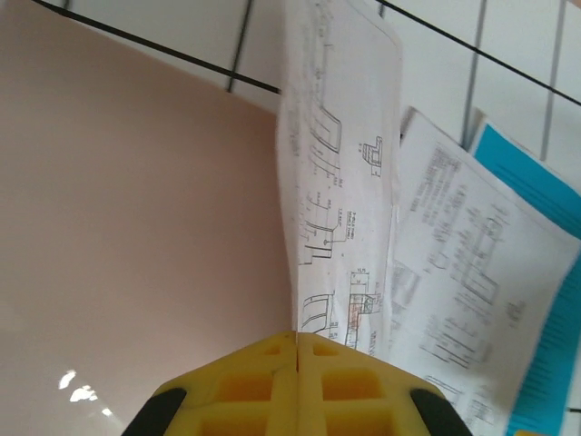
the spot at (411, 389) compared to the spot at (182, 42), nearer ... spot at (411, 389)
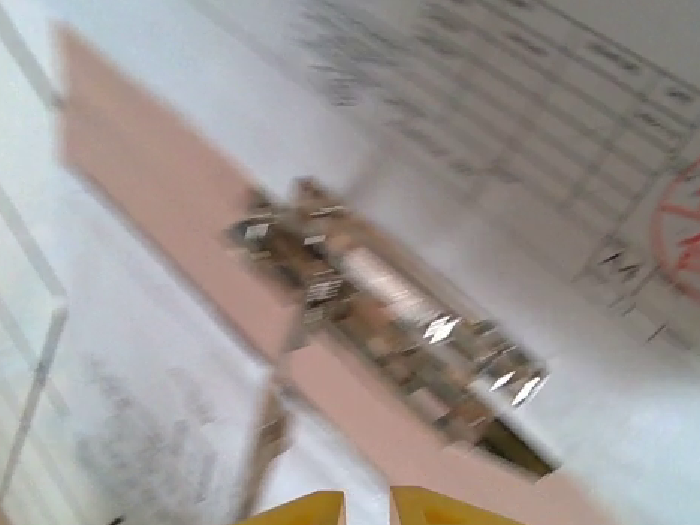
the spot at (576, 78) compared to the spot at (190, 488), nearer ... spot at (576, 78)
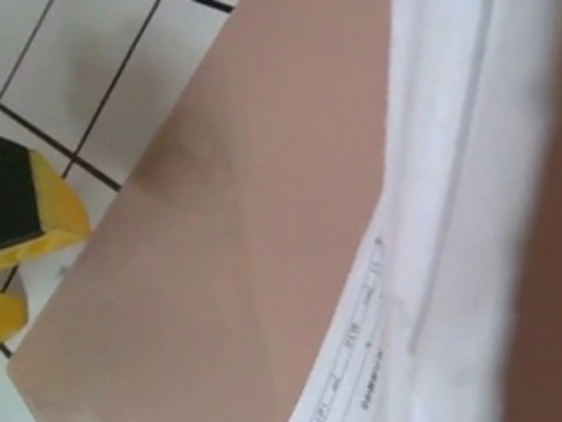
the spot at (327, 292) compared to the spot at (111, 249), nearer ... spot at (327, 292)
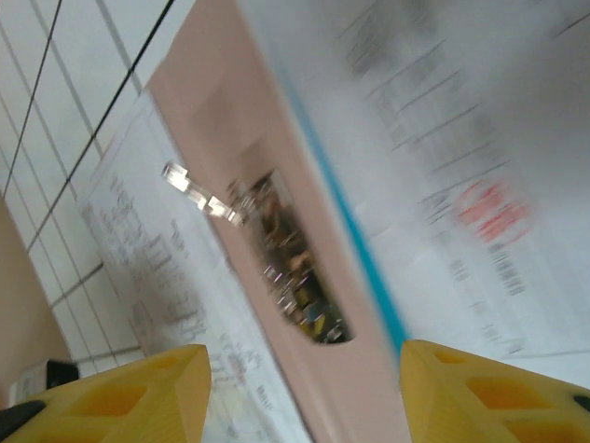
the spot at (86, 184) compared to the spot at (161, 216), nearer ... spot at (161, 216)
